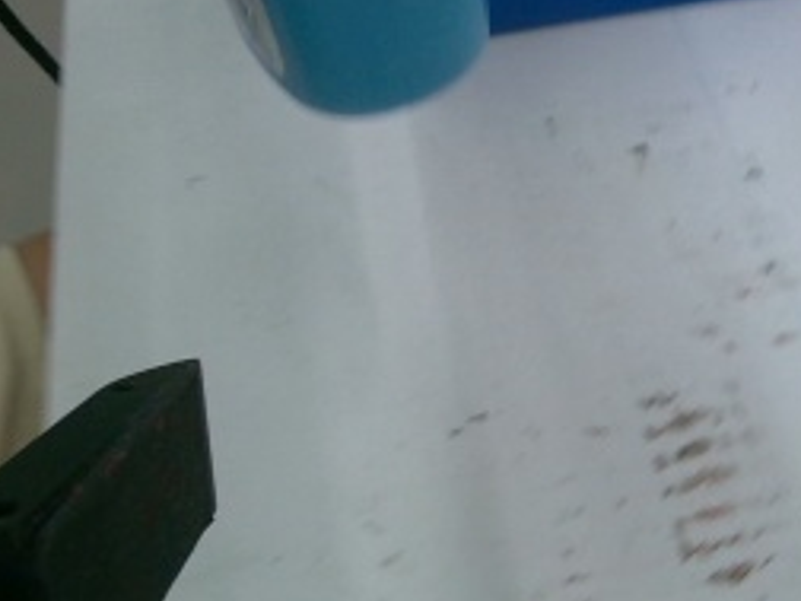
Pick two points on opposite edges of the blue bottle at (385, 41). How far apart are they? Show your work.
Physical size ≈ 4.4 cm
Edge pixels: (249, 41), (484, 41)
Size in the image = 484 − 249 = 235 px
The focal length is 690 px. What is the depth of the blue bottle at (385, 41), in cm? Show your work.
Depth = focal length × physical size ÷ size in the image = 690 × 4.4 ÷ 235 = 12.9 cm
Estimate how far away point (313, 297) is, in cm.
28.6
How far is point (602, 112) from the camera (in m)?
0.32
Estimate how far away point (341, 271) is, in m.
0.29
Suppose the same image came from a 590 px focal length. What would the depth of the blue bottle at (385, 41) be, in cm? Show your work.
Depth = focal length × physical size ÷ size in the image = 590 × 4.4 ÷ 235 = 11.0 cm
